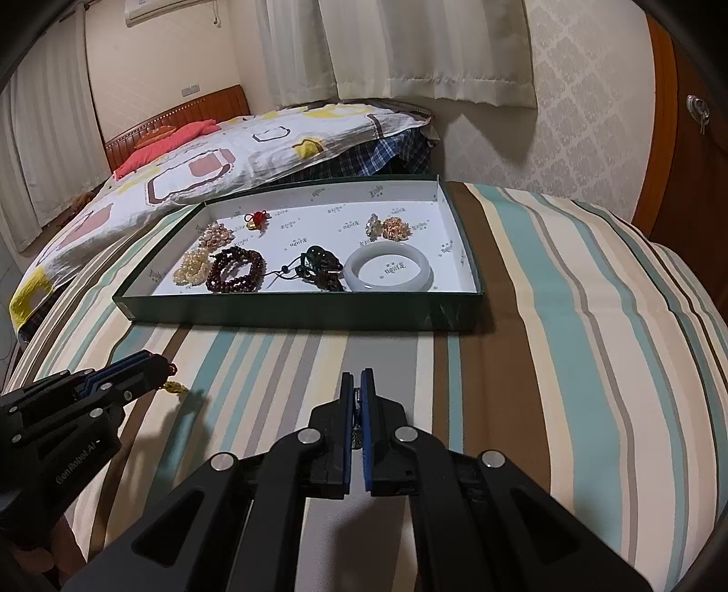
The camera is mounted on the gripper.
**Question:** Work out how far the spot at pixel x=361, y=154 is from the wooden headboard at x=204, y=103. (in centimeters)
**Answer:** 221.1

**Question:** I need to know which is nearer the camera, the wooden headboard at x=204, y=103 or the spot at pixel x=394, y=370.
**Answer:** spot at pixel x=394, y=370

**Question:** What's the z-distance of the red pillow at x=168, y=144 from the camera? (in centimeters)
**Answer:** 143.5

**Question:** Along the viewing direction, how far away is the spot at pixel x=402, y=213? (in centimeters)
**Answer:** 29.9

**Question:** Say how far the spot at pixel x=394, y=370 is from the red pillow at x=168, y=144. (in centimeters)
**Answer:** 229.0

